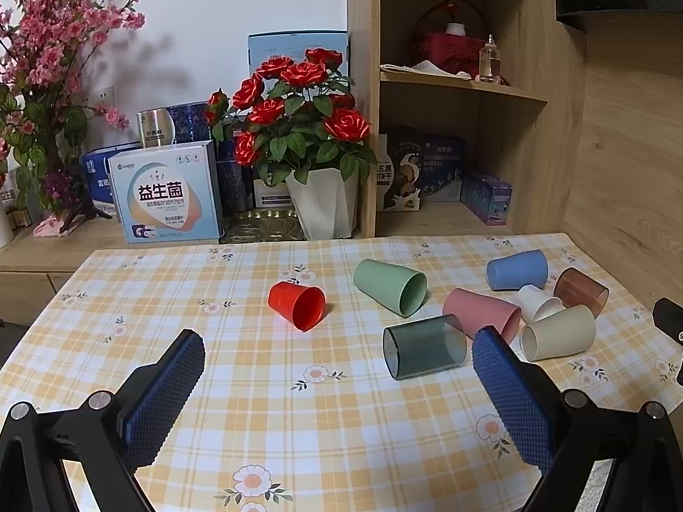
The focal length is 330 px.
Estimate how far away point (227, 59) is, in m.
0.859
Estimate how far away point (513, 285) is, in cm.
52.8
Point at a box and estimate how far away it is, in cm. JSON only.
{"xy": [165, 188], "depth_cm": 72.5}
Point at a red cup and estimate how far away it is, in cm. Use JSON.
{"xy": [300, 305], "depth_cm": 48.8}
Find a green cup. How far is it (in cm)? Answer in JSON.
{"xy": [397, 286], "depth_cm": 47.5}
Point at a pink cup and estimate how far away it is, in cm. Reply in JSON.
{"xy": [475, 310], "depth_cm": 42.4}
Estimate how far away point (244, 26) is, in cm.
81.9
